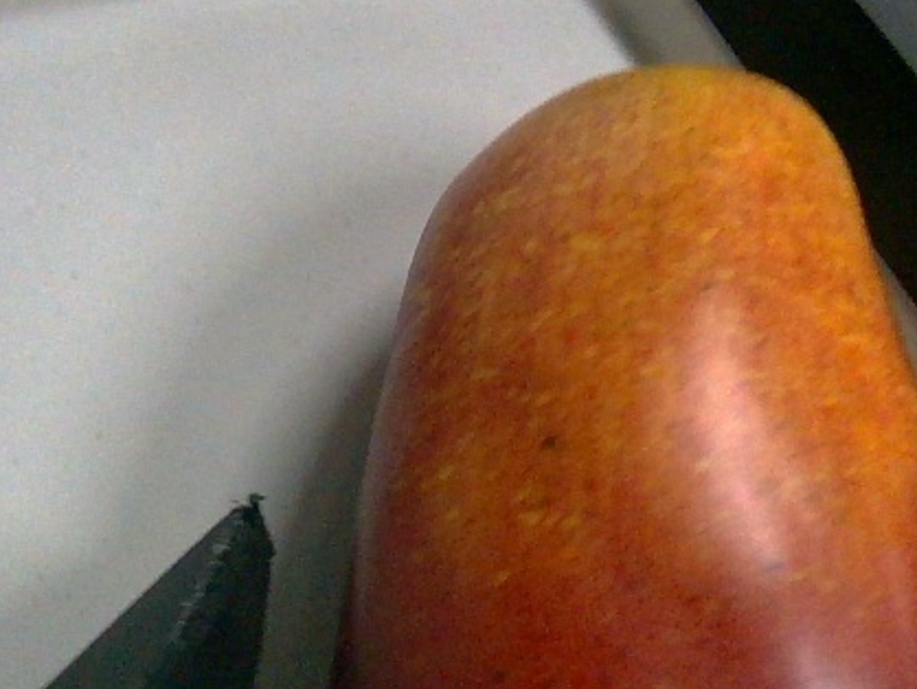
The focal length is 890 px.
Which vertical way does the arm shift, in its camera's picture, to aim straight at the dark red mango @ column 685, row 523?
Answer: up
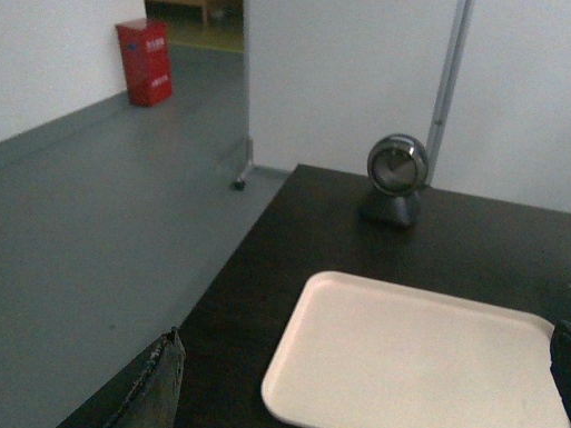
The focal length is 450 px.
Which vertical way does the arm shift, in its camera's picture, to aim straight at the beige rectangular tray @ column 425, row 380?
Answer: down
